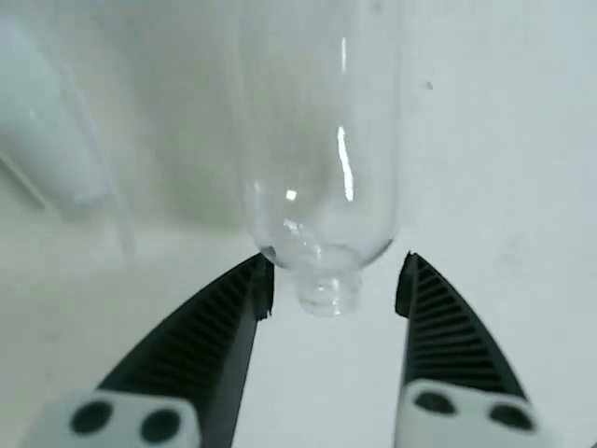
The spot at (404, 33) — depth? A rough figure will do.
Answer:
13 centimetres
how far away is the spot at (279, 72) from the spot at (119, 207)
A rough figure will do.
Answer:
6 centimetres
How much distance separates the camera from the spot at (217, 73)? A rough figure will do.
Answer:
12 centimetres
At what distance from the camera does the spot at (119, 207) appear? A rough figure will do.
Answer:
13 centimetres
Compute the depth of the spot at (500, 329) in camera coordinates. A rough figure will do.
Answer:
20 centimetres
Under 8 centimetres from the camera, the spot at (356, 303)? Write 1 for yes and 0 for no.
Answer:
0
